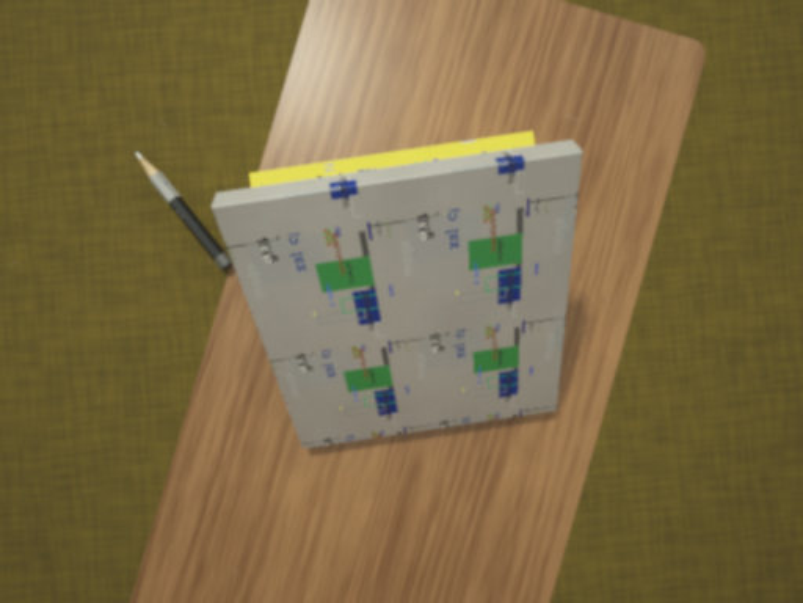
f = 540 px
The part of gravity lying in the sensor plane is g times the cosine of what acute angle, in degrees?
89 deg.
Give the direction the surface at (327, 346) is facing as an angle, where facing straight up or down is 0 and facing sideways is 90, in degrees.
39 deg.
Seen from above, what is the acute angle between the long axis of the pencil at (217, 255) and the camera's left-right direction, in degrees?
51 deg.
